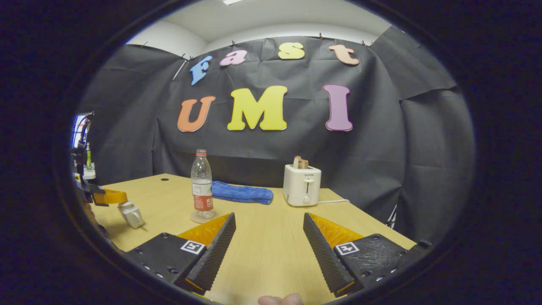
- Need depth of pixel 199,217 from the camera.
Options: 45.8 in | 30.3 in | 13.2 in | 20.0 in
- 13.2 in
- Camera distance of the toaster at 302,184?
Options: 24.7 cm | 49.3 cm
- 49.3 cm
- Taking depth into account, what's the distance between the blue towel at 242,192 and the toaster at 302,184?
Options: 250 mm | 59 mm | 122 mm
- 250 mm
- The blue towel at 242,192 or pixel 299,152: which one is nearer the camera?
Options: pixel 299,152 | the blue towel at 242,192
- the blue towel at 242,192
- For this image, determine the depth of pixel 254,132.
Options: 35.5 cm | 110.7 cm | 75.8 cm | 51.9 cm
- 75.8 cm
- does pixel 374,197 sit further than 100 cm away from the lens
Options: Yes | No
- No
